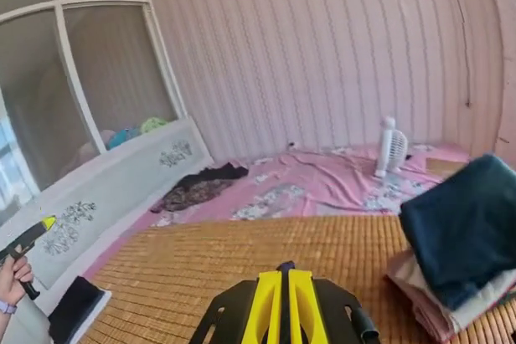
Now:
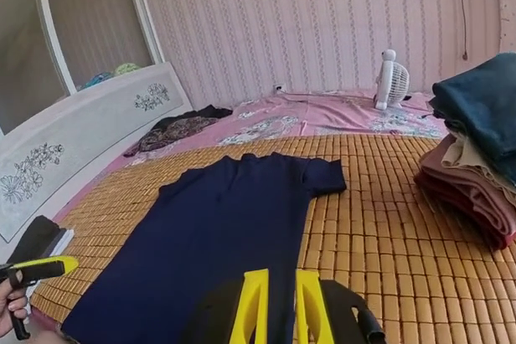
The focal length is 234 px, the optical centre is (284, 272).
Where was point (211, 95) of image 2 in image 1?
[230, 151]
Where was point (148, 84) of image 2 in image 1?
[172, 140]
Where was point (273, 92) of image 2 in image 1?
[286, 149]
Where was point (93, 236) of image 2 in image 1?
[129, 302]
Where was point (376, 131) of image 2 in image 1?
[368, 210]
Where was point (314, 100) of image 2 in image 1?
[321, 162]
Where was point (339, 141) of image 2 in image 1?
[333, 224]
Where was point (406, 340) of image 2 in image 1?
out of view
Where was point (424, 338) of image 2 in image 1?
out of view
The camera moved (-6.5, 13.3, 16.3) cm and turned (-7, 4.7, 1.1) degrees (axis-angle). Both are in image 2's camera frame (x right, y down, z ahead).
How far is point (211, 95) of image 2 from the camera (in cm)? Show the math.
In image 1: (230, 151)
Lens distortion: too large to triangulate
Depth ~ 151.2 cm
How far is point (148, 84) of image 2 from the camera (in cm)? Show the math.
In image 1: (172, 140)
Lens distortion: too large to triangulate
Depth ~ 115.9 cm
